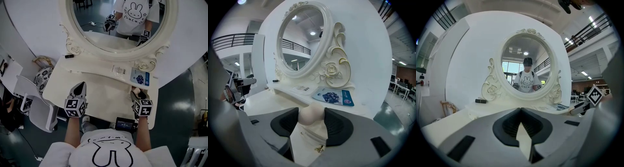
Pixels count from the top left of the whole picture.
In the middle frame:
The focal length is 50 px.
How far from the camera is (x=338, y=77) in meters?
0.201

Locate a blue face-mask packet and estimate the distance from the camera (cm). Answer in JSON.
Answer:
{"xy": [334, 97], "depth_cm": 16.4}

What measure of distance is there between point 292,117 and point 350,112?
141mm

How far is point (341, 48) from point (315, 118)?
0.828ft

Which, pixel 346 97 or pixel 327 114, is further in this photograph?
pixel 346 97

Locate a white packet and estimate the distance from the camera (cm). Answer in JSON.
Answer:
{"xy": [302, 89], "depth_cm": 25.9}

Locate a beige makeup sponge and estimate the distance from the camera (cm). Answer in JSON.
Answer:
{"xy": [311, 115], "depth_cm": 8.0}

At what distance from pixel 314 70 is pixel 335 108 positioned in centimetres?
19.3

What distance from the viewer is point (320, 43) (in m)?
0.183

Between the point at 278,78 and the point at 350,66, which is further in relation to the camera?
the point at 278,78

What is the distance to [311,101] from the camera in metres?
0.161

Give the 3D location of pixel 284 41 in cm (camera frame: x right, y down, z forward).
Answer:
(-211.5, -317.2, 279.4)

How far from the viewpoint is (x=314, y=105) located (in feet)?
0.305

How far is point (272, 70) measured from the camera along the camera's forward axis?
54.1 centimetres

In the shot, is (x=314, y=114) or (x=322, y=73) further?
(x=322, y=73)

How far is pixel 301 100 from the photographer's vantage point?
0.593ft

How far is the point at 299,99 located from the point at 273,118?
0.146 metres

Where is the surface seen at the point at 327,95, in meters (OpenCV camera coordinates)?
(0.059, 0.045, 0.183)

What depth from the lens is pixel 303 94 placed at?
8.11 inches

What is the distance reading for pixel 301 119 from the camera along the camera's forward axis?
7.7cm
